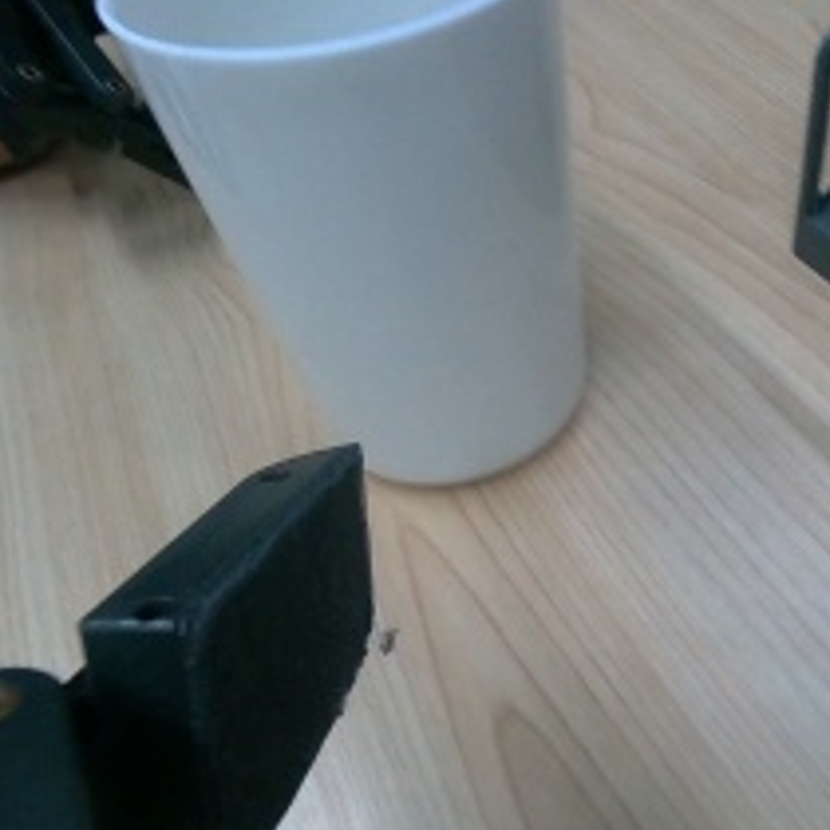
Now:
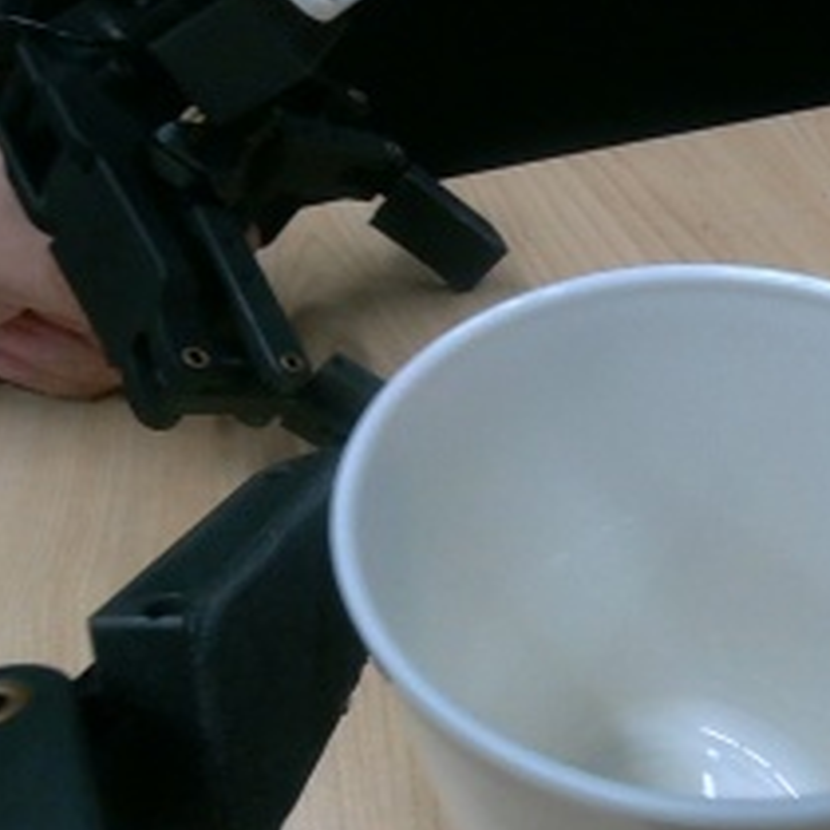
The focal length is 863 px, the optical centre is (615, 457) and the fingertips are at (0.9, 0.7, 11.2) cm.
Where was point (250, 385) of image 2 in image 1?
[85, 106]
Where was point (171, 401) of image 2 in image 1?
[19, 119]
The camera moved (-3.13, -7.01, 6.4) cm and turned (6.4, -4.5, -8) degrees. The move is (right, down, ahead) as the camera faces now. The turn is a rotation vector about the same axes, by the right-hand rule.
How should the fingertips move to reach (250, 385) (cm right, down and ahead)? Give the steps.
In image 1: (85, 106)
Lens distortion: small
Without the rotation = (85, 106) rotated by (-6.4, 4.5, 8) degrees = (235, 166)
Shift in y = 166 − 385 = -219 px
Pixels from centre = 166 − 457 = -291 px
Depth = (focal length × move down − pixels from centre × move ahead) ÷ shift = (863 × (-7.01) − (-291) × 6.4) ÷ (-219) = (-6049.63 − (-1862.4)) ÷ (-219) = -4187.23 ÷ (-219) = 19.1 cm
Right of the camera = (x − centre x) × depth ÷ focal length = (250 − 615) × 19.1 ÷ 863 = -8.1 cm
Down from the camera = (y − centre y) × depth ÷ focal length = (385 − 457) × 19.1 ÷ 863 = -1.6 cm
From the fingertips = (right, down, depth) − fingertips = (-8.1, -1.6, 19.1) − (0.9, 0.7, 11.2) = (-9.0, -2.3, 7.9) cm
Would the fingertips close on that exact spot? no
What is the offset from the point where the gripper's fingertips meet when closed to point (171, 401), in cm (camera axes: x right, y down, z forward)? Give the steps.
In image 1: (19, 119)
Lens distortion: small
Without the rotation = (19, 119) rotated by (-6.4, 4.5, 8) degrees = (176, 171)
Shift in y = 171 − 401 = -230 px
Pixels from centre = 171 − 457 = -286 px
Depth = (focal length × move down − pixels from centre × move ahead) ÷ shift = (863 × (-7.01) − (-286) × 6.4) ÷ (-230) = (-6049.63 − (-1830.4)) ÷ (-230) = -4219.23 ÷ (-230) = 18.3 cm
Right of the camera = (x − centre x) × depth ÷ focal length = (171 − 615) × 18.3 ÷ 863 = -9.4 cm
Down from the camera = (y − centre y) × depth ÷ focal length = (401 − 457) × 18.3 ÷ 863 = -1.2 cm
From the fingertips = (right, down, depth) − fingertips = (-9.4, -1.2, 18.3) − (0.9, 0.7, 11.2) = (-10.3, -1.9, 7.1) cm
Would the fingertips close on that exact spot? no
